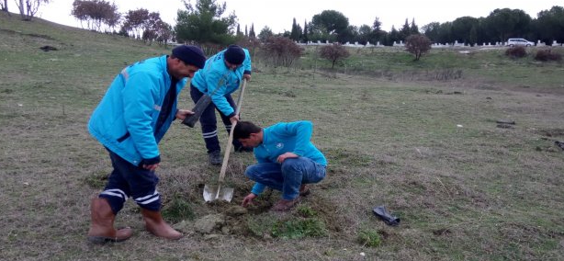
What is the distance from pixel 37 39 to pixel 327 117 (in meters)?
17.1

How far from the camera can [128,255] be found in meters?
3.12

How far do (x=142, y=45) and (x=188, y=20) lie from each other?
6.49 metres

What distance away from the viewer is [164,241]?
335 cm

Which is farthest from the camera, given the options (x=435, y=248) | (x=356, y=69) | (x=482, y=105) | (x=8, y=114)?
(x=356, y=69)

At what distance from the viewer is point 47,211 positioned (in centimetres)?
380

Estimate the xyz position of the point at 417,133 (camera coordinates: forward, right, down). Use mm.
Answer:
(7829, 2258, 53)

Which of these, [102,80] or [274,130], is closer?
[274,130]

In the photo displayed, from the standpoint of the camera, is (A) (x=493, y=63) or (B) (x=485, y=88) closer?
(B) (x=485, y=88)

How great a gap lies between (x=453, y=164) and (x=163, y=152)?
3.68 metres

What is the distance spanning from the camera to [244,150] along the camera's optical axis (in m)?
5.98

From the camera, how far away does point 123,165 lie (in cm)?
312

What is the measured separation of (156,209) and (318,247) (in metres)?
1.20

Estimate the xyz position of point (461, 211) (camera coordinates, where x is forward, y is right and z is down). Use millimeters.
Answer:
(4270, 1628, 737)

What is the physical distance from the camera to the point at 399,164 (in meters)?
5.62

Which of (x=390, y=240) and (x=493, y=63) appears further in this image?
(x=493, y=63)

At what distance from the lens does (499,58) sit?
34.2 metres

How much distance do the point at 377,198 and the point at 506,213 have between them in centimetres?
113

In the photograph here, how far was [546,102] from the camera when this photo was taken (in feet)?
43.6

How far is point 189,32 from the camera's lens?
27.4m

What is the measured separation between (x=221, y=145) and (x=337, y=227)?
119 inches

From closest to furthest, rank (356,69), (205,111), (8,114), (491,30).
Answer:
(205,111) < (8,114) < (356,69) < (491,30)

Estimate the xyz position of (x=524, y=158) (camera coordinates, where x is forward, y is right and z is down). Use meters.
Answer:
(6.33, 3.25, 0.38)
